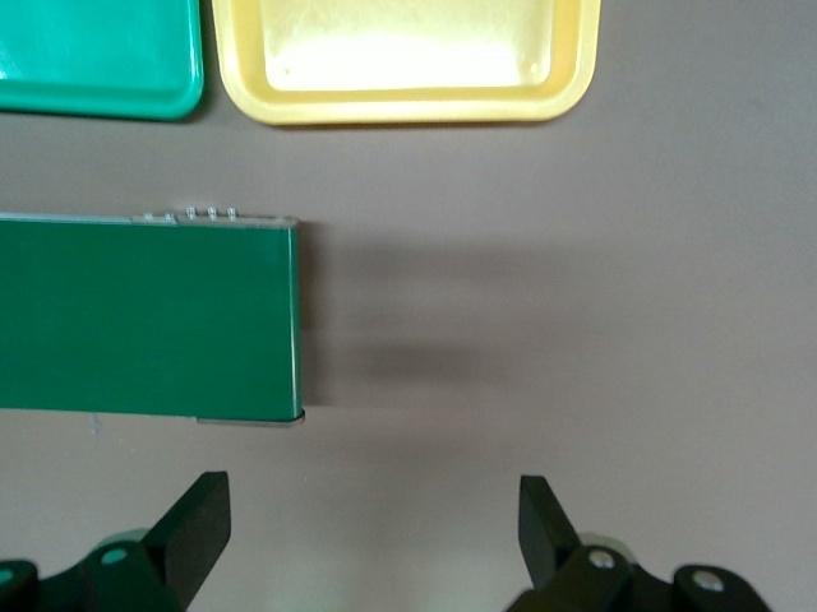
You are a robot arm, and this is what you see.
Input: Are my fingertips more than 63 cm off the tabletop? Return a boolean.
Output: false
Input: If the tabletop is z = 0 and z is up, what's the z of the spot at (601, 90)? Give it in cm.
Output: 0.0
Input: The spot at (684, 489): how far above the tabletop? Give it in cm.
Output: 0.0
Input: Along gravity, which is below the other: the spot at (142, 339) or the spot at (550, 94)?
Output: spot at (550, 94)
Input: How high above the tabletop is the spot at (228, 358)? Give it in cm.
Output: 6.8
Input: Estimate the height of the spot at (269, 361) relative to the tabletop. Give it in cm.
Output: 6.7
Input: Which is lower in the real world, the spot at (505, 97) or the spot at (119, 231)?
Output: spot at (505, 97)
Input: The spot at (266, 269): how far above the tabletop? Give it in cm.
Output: 6.7
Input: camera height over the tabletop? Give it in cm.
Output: 40.7
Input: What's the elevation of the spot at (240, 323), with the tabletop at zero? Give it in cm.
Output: 6.8
